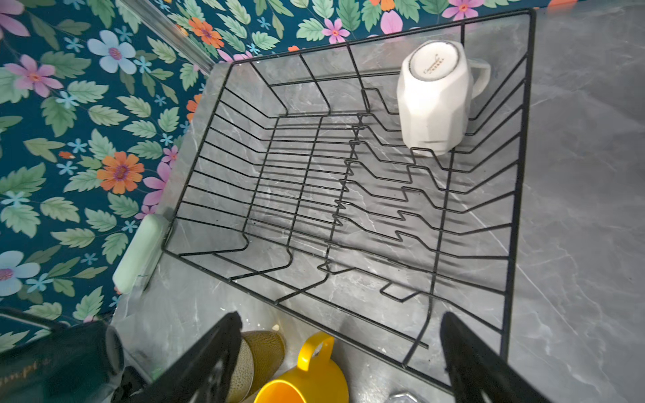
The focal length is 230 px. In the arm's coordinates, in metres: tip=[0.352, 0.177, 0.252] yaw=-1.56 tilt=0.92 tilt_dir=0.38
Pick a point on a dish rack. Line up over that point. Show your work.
Dish rack: pixel (368, 235)
Going straight down, the gripper lands at: (409, 301)
Error right in the image ≈ -0.056 m
Error up in the image ≈ 0.082 m
Image right, in the arm's axes = (cos(yaw), sin(yaw)) = (cos(-1.56), sin(-1.56)) = (0.011, -1.000)
Image up, in the arm's axes = (-sin(yaw), cos(yaw)) = (1.000, 0.011)
Move = error right * image right + error up * image up = -0.056 * (0.011, -1.000) + 0.082 * (1.000, 0.011) = (0.081, 0.057) m
Goal = tip + move = (0.352, 0.177) + (0.081, 0.057) = (0.433, 0.234) m
Length of the move = sqrt(0.081^2 + 0.057^2) = 0.099 m
Already lined up (within 0.02 m)? 0.099 >= 0.02, so no
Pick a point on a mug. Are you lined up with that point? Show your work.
Mug: pixel (437, 88)
Going straight down, the gripper lands at: (409, 301)
Error right in the image ≈ 0.061 m
Error up in the image ≈ 0.175 m
Image right, in the arm's axes = (cos(yaw), sin(yaw)) = (cos(-1.56), sin(-1.56)) = (0.011, -1.000)
Image up, in the arm's axes = (-sin(yaw), cos(yaw)) = (1.000, 0.011)
Move = error right * image right + error up * image up = 0.061 * (0.011, -1.000) + 0.175 * (1.000, 0.011) = (0.176, -0.059) m
Goal = tip + move = (0.352, 0.177) + (0.176, -0.059) = (0.528, 0.118) m
Length of the move = sqrt(0.176^2 + (-0.059)^2) = 0.186 m
Lined up (within 0.02 m)? 0.186 >= 0.02, so no
